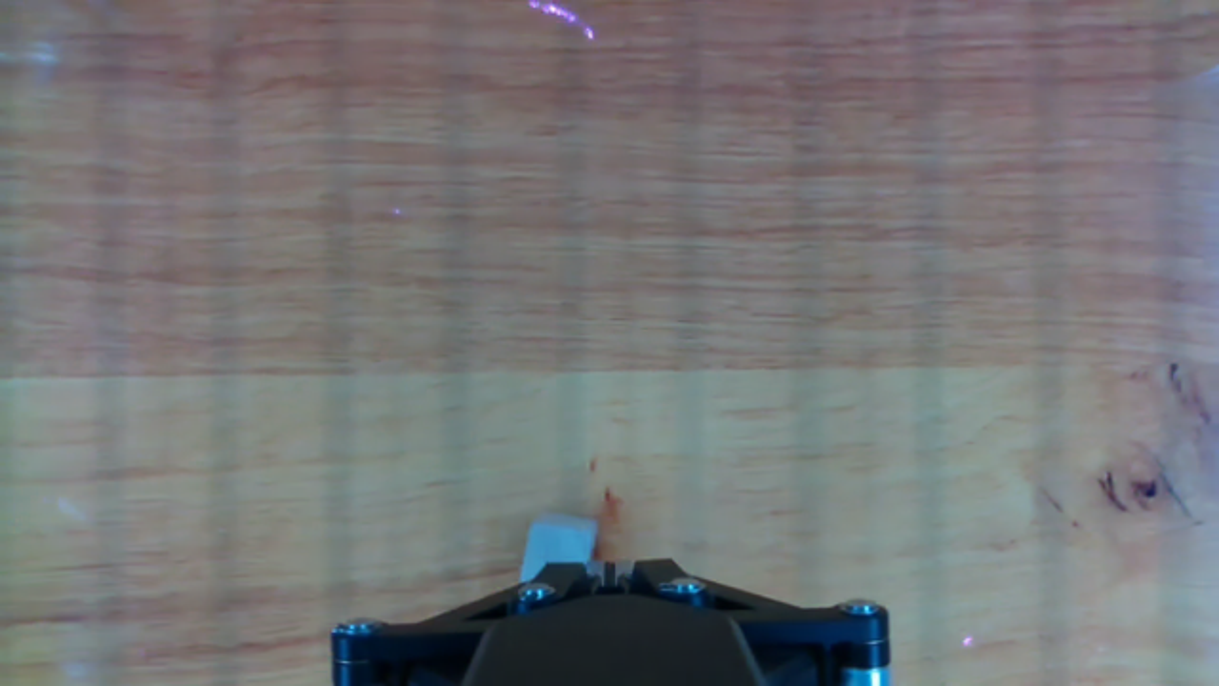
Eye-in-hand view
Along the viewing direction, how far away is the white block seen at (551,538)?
0.28 m

